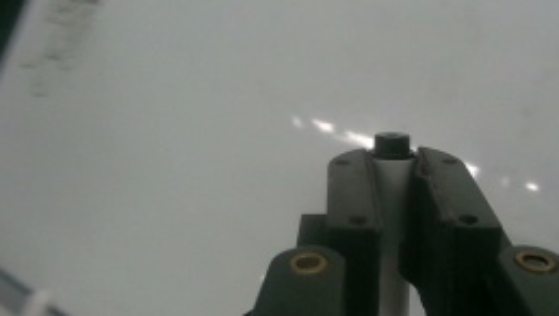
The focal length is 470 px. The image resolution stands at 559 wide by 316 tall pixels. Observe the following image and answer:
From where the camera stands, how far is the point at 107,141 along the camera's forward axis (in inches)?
10.33

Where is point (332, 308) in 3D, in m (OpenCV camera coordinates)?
(0.007, 0.020, 0.062)

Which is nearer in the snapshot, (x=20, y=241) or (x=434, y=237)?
(x=434, y=237)

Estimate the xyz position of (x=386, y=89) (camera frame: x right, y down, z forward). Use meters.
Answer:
(0.044, -0.028, 0.189)

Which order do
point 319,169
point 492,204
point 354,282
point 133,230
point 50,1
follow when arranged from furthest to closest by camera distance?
point 50,1, point 133,230, point 319,169, point 492,204, point 354,282

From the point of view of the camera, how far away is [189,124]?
0.237 meters

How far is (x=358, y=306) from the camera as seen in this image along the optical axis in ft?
0.257

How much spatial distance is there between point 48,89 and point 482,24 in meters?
0.245

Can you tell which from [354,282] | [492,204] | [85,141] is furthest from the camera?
[85,141]

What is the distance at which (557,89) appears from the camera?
156 millimetres

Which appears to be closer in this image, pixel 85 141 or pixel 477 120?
pixel 477 120

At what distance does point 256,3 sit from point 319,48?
0.152 ft

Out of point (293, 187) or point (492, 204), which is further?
point (293, 187)

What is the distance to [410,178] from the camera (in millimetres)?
106

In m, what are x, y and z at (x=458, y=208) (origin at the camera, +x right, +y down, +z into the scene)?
(0.031, 0.009, 0.079)

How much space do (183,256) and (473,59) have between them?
151 millimetres

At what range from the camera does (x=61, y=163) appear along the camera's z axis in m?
0.275

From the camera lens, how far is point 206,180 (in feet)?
0.735

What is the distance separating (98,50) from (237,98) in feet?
0.344

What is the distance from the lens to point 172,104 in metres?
0.246

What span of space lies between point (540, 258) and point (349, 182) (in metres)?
0.038

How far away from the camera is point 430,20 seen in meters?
0.186
